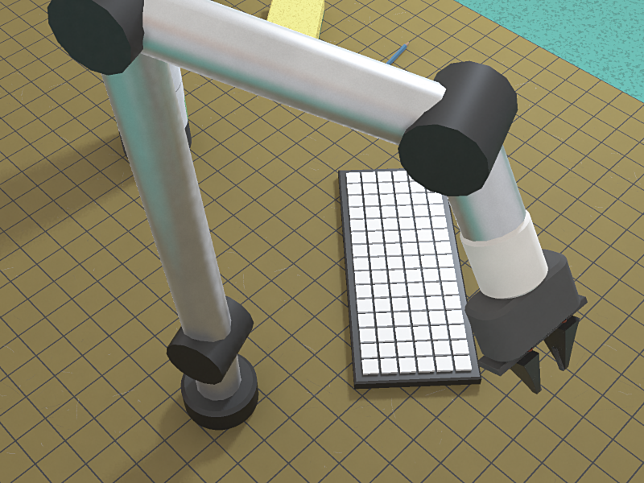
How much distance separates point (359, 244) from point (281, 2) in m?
0.444

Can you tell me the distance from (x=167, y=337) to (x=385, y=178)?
1.073 feet

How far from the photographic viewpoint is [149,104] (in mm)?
568

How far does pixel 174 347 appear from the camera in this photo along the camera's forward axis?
0.777 metres

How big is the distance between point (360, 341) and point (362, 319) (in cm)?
2.6

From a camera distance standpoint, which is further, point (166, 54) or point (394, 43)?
point (394, 43)

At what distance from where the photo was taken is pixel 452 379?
35.01 inches

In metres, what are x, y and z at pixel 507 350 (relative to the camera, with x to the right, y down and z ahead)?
(0.123, 0.073, 0.581)

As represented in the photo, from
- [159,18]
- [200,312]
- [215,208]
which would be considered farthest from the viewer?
[215,208]

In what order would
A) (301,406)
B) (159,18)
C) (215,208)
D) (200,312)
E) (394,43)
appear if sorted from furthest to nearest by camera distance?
(394,43), (215,208), (301,406), (200,312), (159,18)

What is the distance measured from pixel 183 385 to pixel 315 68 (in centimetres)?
44.1

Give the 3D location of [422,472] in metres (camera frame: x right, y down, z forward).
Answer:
(0.096, 0.221, 0.839)

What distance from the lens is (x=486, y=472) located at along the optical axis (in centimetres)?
83.8

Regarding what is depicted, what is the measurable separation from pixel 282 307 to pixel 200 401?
0.519 feet

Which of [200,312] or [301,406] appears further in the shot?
[301,406]

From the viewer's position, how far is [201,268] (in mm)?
701

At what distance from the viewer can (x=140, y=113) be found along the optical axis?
57.2cm

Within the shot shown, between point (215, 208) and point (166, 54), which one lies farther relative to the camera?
point (215, 208)

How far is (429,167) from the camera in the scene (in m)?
0.534

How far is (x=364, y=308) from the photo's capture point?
0.940 m

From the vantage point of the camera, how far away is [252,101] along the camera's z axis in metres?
1.176

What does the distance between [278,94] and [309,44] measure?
0.035 metres

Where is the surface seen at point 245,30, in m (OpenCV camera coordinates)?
(-0.045, -0.125, 0.518)
